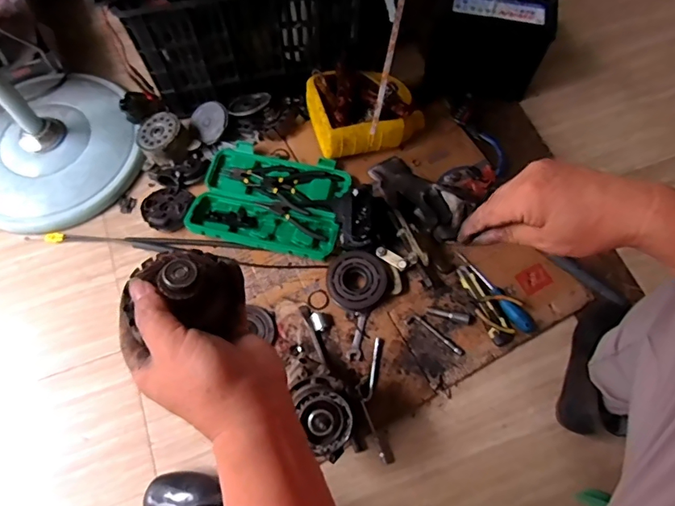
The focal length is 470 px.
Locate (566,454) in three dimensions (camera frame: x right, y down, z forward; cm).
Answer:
(39.2, 34.5, 80.5)

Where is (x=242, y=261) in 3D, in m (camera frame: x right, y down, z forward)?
(-0.187, 0.017, 0.925)

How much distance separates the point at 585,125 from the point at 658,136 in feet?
0.564

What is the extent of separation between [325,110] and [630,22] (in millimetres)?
986

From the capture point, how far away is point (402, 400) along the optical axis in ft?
2.734

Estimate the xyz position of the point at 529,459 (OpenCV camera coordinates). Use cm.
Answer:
(32.8, 35.4, 80.5)

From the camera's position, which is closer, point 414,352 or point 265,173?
point 414,352

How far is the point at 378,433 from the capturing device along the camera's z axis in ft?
2.655

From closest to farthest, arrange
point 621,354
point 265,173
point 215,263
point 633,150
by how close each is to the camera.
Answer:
point 215,263 → point 621,354 → point 265,173 → point 633,150

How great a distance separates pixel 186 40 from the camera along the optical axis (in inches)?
35.83

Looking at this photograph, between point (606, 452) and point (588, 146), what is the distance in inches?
26.75

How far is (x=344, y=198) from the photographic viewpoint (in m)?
0.920

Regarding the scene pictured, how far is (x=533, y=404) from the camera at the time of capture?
840 millimetres

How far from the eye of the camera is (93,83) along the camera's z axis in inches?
43.25

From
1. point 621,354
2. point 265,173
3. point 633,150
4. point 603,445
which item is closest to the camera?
point 621,354

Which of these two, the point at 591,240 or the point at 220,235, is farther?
the point at 220,235

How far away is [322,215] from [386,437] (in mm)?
430

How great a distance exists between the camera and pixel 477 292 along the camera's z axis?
0.899 meters

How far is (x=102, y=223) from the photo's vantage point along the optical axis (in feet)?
3.184

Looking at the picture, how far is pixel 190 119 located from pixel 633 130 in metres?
1.040

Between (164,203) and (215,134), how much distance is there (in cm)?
18.8

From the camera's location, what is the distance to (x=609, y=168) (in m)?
1.093

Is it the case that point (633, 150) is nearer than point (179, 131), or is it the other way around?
point (179, 131)
